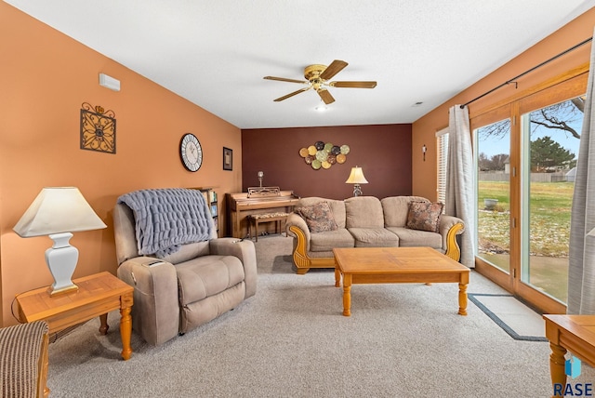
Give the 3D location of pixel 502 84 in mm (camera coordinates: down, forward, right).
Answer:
(-1225, 2691, 2186)

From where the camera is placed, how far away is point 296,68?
108 inches

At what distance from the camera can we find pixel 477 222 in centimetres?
338

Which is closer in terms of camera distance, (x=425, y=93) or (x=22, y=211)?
(x=22, y=211)

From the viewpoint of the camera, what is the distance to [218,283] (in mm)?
2053

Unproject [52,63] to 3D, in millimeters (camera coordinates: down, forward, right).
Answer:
(-1069, 1995, -1937)

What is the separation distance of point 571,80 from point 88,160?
162 inches

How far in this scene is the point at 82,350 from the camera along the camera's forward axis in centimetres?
178

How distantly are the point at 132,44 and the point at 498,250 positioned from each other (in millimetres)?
4386

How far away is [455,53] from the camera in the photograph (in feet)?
8.07

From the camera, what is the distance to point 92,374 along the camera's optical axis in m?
1.55

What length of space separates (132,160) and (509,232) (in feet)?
13.8

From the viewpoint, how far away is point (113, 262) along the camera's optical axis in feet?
8.34

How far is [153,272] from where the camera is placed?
1.72 m

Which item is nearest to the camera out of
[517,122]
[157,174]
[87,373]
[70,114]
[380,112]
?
[87,373]

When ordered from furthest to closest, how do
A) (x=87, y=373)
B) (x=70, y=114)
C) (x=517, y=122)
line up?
(x=517, y=122), (x=70, y=114), (x=87, y=373)

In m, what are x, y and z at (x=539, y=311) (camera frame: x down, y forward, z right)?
(1.01, 2.26, 2.17)

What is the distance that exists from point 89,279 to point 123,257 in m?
0.25

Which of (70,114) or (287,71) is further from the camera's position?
(287,71)

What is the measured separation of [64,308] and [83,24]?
2.07 meters

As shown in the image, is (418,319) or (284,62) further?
(284,62)

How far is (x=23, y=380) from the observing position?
2.72 ft

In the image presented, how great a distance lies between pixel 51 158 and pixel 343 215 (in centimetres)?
330
